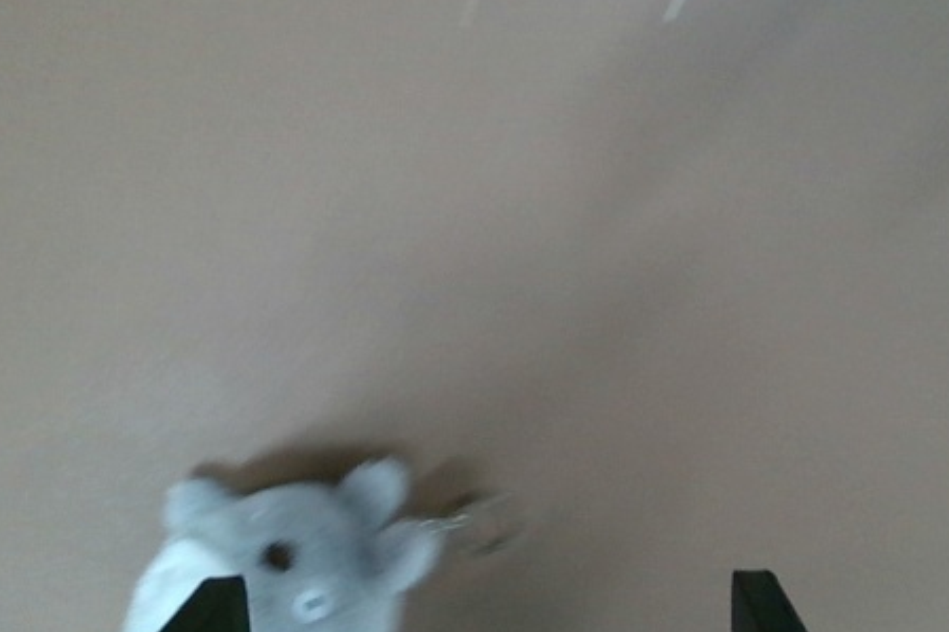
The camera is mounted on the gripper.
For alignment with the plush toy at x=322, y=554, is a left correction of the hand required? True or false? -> True.
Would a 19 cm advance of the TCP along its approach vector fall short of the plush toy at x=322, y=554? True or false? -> False.
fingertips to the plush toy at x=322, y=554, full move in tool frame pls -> Left: 6.8 cm, down: 5.0 cm, forward: 12.2 cm.
